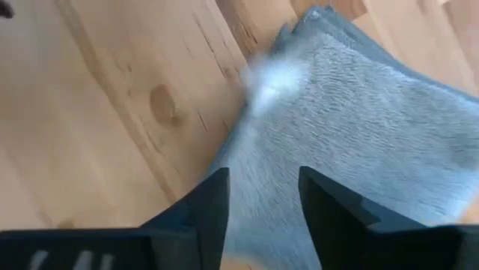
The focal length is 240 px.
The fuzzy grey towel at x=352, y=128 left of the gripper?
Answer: No
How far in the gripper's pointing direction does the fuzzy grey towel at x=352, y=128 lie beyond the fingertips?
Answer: Estimated 0.06 m.
